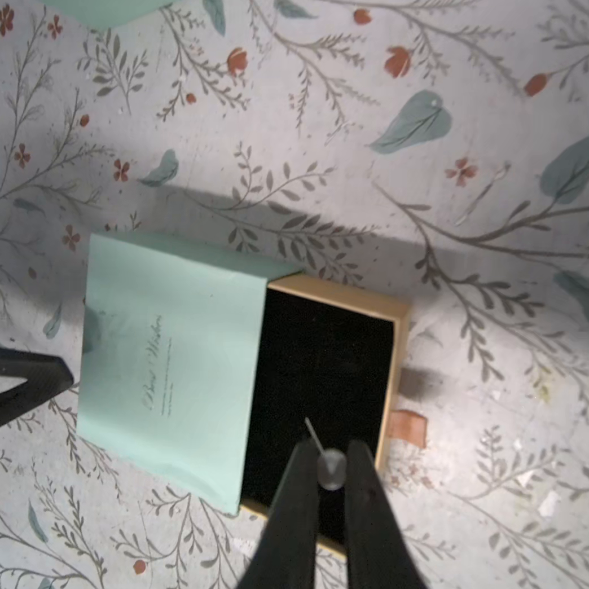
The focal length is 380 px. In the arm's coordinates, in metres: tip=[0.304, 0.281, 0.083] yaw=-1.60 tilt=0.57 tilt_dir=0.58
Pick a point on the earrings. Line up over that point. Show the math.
Earrings: pixel (331, 466)
Spot straight below the gripper: (379, 401)
Error right in the image ≈ 0.003 m
Error up in the image ≈ 0.006 m, ignoring height (the point only appears below the landing spot because of the viewpoint)
Image right, in the arm's axes = (cos(yaw), sin(yaw)) = (cos(-1.60), sin(-1.60)) = (-0.029, -1.000)
Image up, in the arm's axes = (-sin(yaw), cos(yaw)) = (1.000, -0.029)
Move = error right * image right + error up * image up = 0.003 * (-0.029, -1.000) + 0.006 * (1.000, -0.029) = (0.006, -0.003) m
Target = tip + move = (0.304, 0.281) + (0.006, -0.003) = (0.310, 0.278) m
Distance to move = sqrt(0.006^2 + (-0.003)^2) = 0.007 m
Lined up to begin with (within 0.02 m)? 0.007 < 0.02, so yes
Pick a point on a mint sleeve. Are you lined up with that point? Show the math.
Mint sleeve: pixel (168, 350)
Spot straight below the gripper: (379, 401)
Error right in the image ≈ -0.086 m
Error up in the image ≈ 0.010 m
Image right, in the arm's axes = (cos(yaw), sin(yaw)) = (cos(-1.60), sin(-1.60)) = (-0.029, -1.000)
Image up, in the arm's axes = (-sin(yaw), cos(yaw)) = (1.000, -0.029)
Move = error right * image right + error up * image up = -0.086 * (-0.029, -1.000) + 0.010 * (1.000, -0.029) = (0.012, 0.086) m
Target = tip + move = (0.304, 0.281) + (0.012, 0.086) = (0.316, 0.367) m
Distance to move = sqrt(0.012^2 + 0.086^2) = 0.087 m
Lined up (within 0.02 m)? 0.087 >= 0.02, so no
